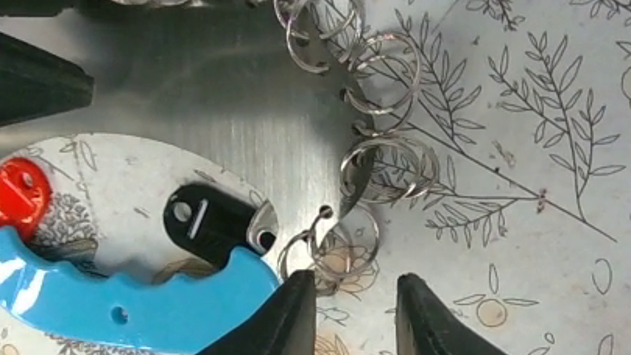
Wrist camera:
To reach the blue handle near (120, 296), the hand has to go left.
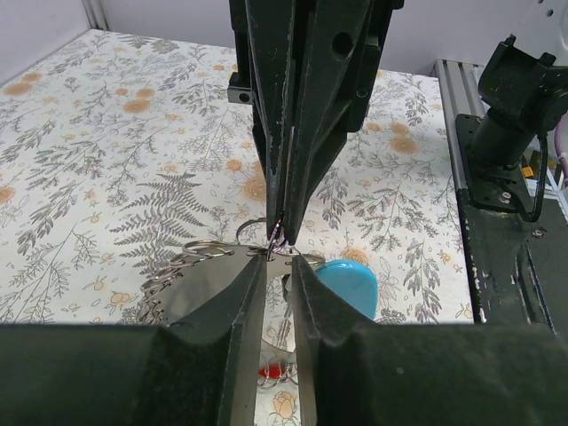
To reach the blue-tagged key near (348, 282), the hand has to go right.
